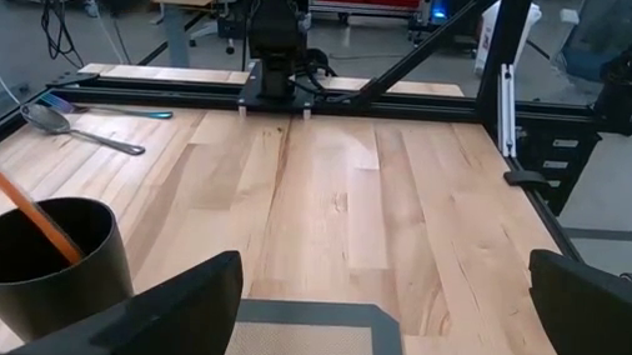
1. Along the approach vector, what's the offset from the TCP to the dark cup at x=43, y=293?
Looks like 3.6 in.
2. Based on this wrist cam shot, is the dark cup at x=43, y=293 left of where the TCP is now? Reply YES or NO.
YES
